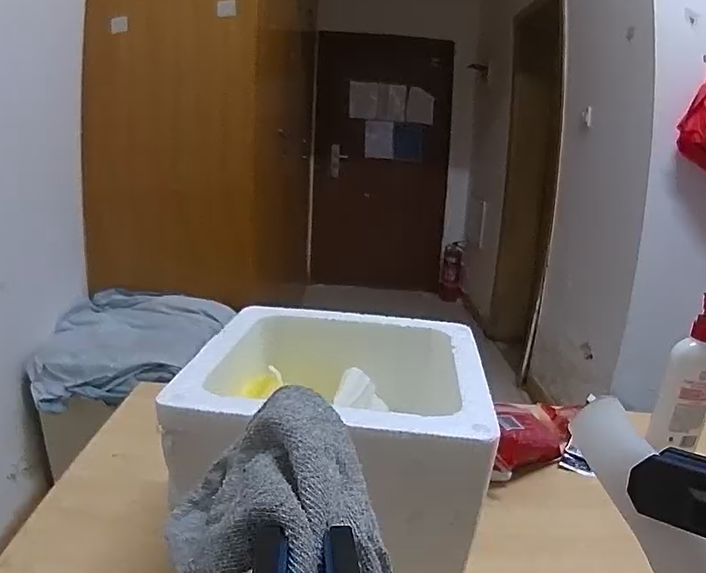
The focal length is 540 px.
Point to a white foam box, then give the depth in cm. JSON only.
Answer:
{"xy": [437, 486], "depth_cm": 24.7}

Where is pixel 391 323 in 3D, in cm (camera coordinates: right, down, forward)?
(2.8, 2.7, 40.3)

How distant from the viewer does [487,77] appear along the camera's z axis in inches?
140.95

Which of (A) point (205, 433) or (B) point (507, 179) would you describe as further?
(B) point (507, 179)

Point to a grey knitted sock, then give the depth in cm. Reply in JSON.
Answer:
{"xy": [277, 486], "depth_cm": 12.5}

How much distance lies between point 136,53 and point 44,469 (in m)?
1.361

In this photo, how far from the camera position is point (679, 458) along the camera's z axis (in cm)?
14.2

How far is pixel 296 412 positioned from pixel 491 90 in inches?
147.40

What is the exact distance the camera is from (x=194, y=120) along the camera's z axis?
1626 mm

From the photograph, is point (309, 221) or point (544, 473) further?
point (309, 221)

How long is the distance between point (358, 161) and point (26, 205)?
3.050 m

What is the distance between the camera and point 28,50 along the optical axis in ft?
4.039

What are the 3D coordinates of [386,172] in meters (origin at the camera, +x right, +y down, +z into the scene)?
(0.268, -0.893, 4.148)

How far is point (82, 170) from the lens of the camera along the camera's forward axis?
5.386ft

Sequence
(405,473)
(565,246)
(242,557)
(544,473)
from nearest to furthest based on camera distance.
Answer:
(242,557)
(405,473)
(544,473)
(565,246)

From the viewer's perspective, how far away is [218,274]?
1748mm

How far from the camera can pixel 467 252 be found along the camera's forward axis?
4032mm

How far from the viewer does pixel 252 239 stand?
67.87 inches

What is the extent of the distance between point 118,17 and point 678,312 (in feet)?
6.929
